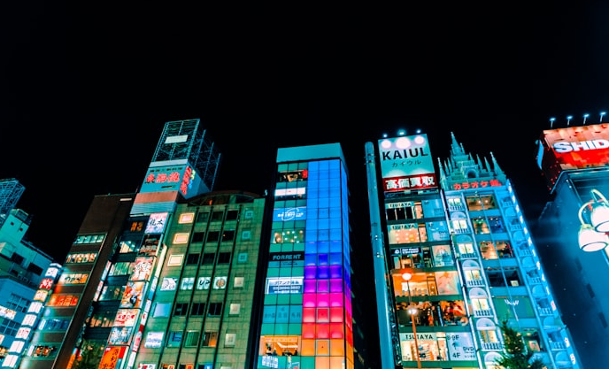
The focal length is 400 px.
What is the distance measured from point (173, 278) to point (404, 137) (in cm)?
4073

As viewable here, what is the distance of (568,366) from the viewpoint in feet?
137

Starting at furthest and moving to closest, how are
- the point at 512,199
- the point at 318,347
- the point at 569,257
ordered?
the point at 569,257, the point at 512,199, the point at 318,347

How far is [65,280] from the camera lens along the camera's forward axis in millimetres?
64395

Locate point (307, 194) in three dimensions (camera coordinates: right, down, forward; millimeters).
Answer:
(410, 1491, 59932)

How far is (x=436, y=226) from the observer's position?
5272 cm

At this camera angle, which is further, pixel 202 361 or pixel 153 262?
pixel 153 262

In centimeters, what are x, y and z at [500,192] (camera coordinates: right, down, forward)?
(2699, 114, 5635)

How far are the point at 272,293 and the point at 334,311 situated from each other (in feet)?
26.8

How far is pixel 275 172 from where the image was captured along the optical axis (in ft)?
208

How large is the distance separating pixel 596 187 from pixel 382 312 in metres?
42.3

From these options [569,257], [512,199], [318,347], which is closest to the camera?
[318,347]

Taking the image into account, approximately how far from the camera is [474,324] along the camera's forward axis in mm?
43709

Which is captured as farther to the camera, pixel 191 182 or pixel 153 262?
pixel 191 182

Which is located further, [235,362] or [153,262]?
[153,262]

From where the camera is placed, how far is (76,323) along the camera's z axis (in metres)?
59.1

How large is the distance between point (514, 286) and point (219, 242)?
38613mm

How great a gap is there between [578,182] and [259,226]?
160ft

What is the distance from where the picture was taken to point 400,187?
5754 centimetres

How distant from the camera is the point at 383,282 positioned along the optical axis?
45906 mm

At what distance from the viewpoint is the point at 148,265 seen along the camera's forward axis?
183ft

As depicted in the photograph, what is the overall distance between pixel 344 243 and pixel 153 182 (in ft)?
120

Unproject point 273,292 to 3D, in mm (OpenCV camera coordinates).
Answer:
(-3860, 13549, 50461)
